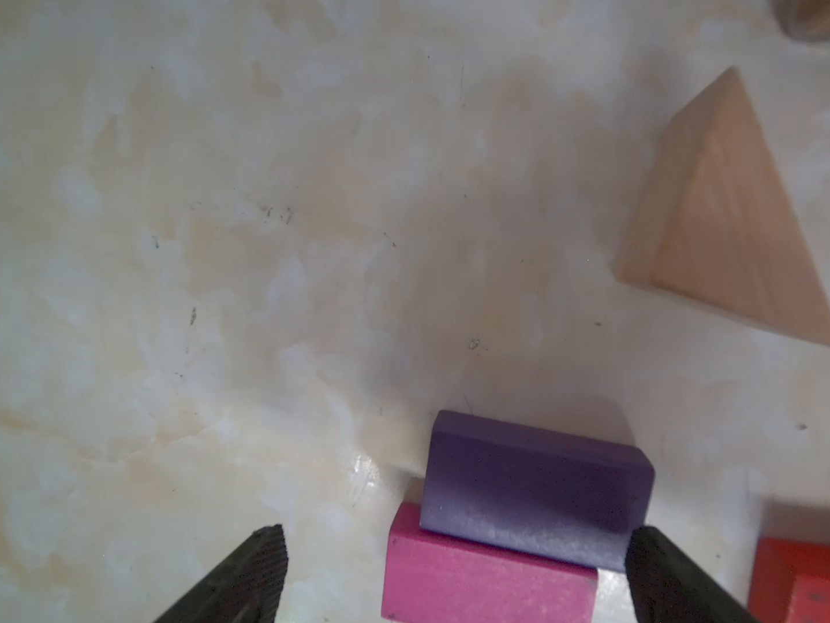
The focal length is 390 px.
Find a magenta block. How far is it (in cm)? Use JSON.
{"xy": [485, 595], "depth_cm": 11.3}
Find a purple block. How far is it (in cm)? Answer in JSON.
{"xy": [534, 498], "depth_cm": 10.7}
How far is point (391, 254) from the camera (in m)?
0.117
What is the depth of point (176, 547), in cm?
14.2
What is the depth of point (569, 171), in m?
0.108
